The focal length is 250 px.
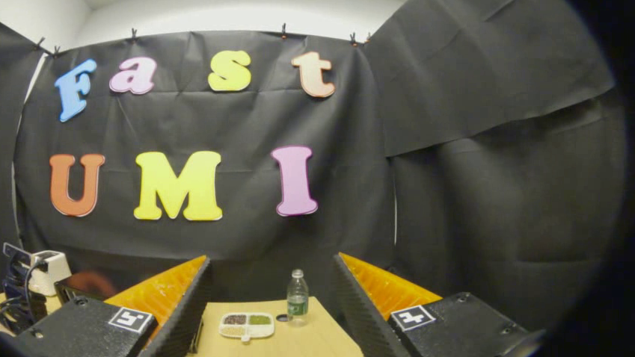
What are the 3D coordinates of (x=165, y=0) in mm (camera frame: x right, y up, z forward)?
(-912, 1347, 907)

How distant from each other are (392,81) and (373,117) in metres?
0.227

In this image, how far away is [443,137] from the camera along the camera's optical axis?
778 mm

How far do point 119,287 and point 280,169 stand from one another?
35.18 inches

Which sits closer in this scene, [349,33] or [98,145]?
[98,145]

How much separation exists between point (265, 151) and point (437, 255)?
0.829 meters

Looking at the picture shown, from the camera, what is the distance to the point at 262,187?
3.040 ft

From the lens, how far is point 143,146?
77.7 centimetres

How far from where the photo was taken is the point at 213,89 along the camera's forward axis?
3.078 ft

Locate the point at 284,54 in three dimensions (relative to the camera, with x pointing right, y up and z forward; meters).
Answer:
(-0.143, 0.734, 1.102)

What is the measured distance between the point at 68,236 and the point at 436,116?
5.202 ft

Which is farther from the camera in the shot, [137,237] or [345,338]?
[137,237]

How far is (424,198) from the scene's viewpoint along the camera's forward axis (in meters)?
0.879

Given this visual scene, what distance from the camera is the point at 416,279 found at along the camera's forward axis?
0.840 metres

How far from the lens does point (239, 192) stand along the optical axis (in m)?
0.897

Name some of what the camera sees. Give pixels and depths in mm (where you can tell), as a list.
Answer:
- small divided dish (247,324): 579 mm
- water bottle (297,296)

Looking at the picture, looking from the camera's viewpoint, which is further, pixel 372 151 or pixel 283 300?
pixel 372 151

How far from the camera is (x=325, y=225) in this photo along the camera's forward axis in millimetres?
992
